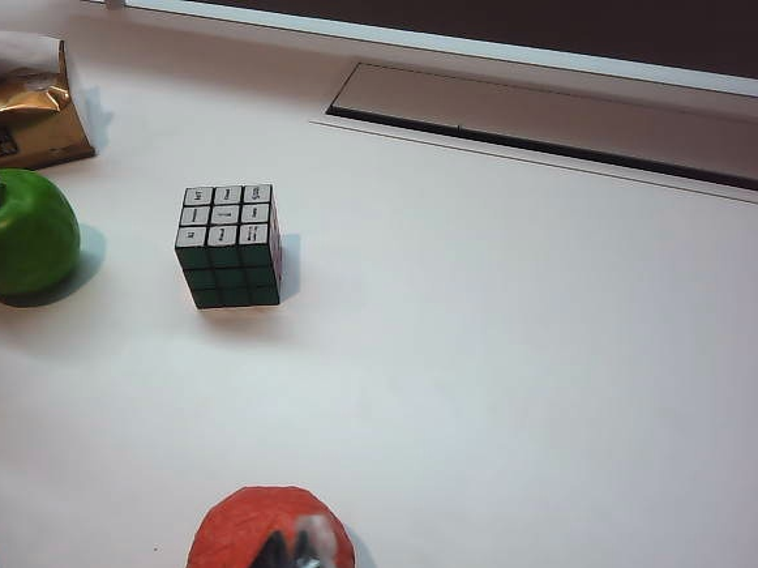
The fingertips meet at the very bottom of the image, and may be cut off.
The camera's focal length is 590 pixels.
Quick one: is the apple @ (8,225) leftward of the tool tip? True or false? True.
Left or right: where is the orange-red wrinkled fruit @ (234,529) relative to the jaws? left
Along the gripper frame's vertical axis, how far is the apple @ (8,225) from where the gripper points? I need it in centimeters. 6.7 down
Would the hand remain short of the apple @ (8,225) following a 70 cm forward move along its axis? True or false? False.
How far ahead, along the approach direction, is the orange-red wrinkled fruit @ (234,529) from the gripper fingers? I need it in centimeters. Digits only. 9.6
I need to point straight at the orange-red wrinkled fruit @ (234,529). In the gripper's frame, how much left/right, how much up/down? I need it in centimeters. 3.9 to the left and 11.9 down
